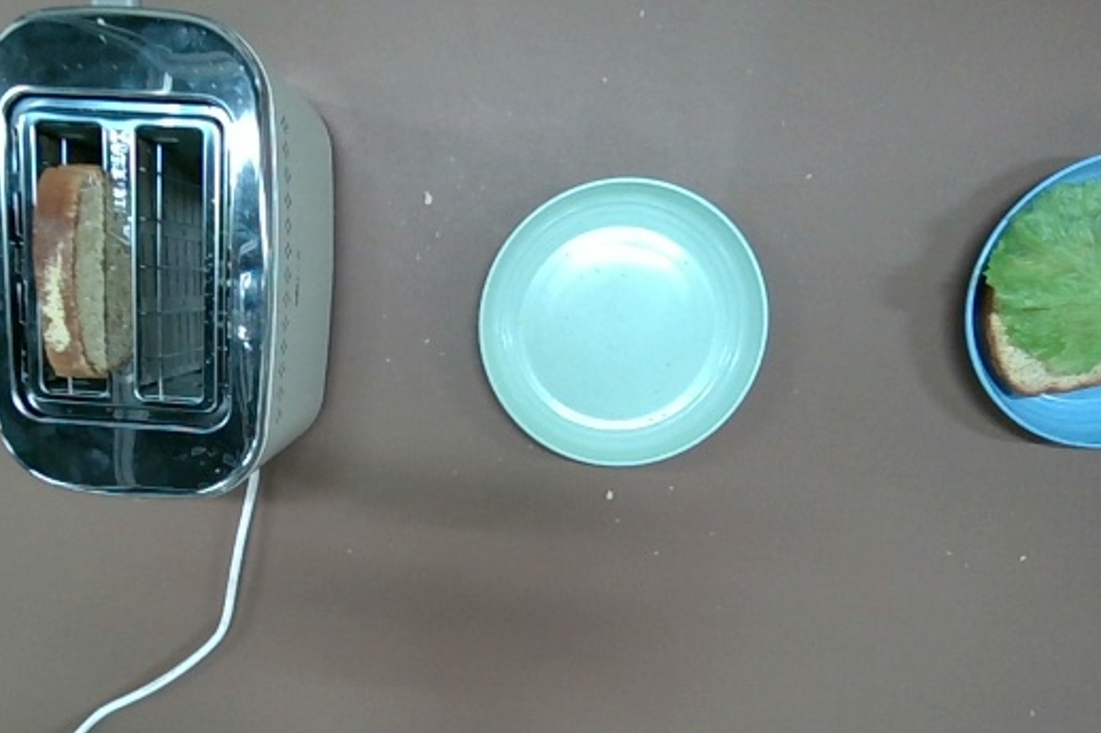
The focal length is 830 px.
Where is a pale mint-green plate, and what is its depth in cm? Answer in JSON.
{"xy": [623, 304], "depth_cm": 58.3}
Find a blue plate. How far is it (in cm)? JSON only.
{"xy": [1078, 417], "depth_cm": 57.6}
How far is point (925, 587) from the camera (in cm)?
62.1
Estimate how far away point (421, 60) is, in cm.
56.5
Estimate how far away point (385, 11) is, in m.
0.560
